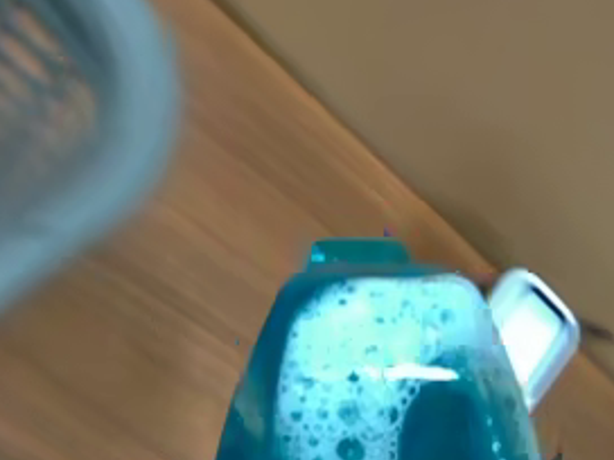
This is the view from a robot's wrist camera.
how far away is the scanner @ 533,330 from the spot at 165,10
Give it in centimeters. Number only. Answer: 42
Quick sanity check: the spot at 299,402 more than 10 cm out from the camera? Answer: No.
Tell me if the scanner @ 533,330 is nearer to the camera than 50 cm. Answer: No.
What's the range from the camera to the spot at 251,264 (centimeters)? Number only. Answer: 61
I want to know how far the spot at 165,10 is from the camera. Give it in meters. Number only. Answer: 0.64
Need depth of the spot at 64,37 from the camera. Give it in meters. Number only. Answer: 0.32
